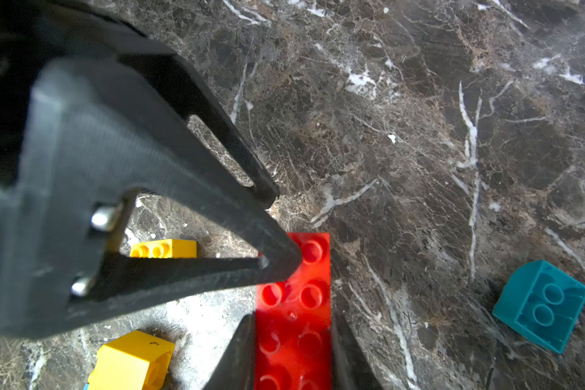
[request] Would the blue brick at 540,305 take up less of the picture if it were relocated to the red lego brick at 293,305's position?
(A) yes
(B) no
[reply] B
[request] Imagine showing someone this image flipped left-to-right; which object would they see farther left, the blue brick at 540,305 or the red lego brick at 293,305?
(A) the blue brick
(B) the red lego brick
[reply] A
[request] Listing the blue brick at 540,305 and the red lego brick at 293,305 by position from left to right, someone accidentally reversed the order. Which ended up first, the blue brick at 540,305 or the red lego brick at 293,305?
(A) the red lego brick
(B) the blue brick
[reply] B
[request] To make the centring error on the yellow brick at 163,248 worse, should the camera be rotated right or left?
(A) right
(B) left
[reply] A
[request] For the yellow brick at 163,248 and the red lego brick at 293,305 to be equally far from the camera by moving only the red lego brick at 293,305, should the red lego brick at 293,305 go away from the camera or toward the camera?
(A) away from the camera
(B) toward the camera
[reply] A
[request] If the yellow brick at 163,248 switched sides relative to the gripper, would it end up on the camera's right?
(A) yes
(B) no
[reply] A
